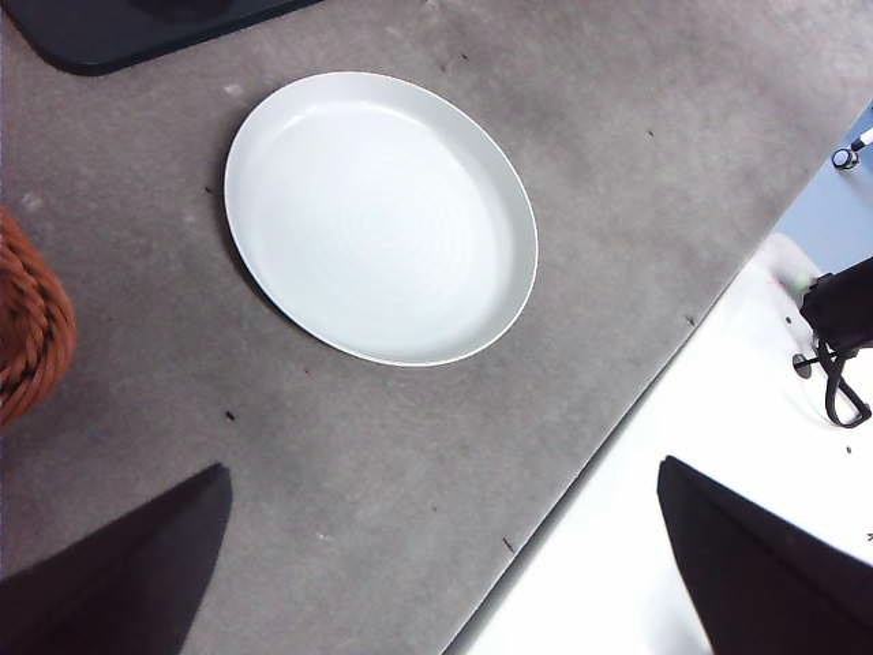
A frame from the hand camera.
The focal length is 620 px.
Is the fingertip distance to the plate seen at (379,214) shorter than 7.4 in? No
